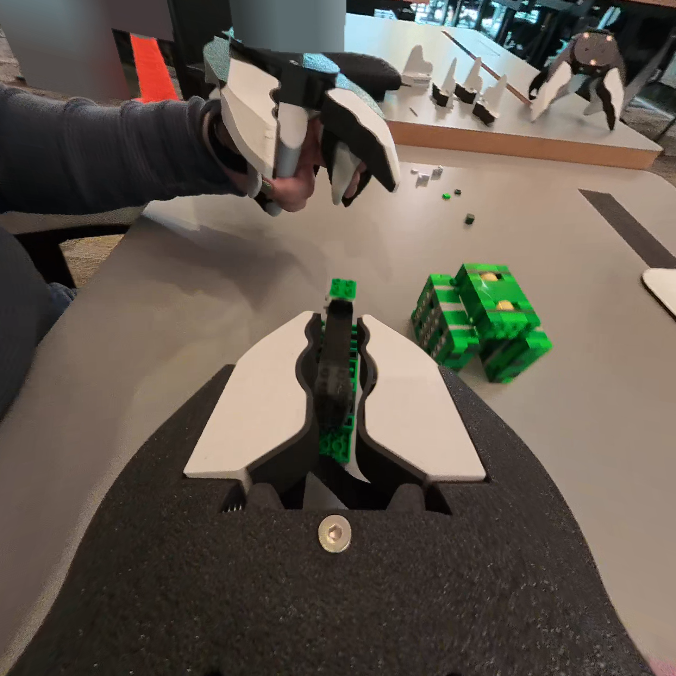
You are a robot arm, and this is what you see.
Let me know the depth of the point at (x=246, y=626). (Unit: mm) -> I'd say 40 millimeters.
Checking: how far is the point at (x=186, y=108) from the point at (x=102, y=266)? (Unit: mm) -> It comes to 151 millimeters.
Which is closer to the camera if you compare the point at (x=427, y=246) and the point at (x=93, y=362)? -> Pretty sure it's the point at (x=93, y=362).
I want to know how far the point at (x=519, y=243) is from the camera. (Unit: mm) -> 330 millimeters from the camera.
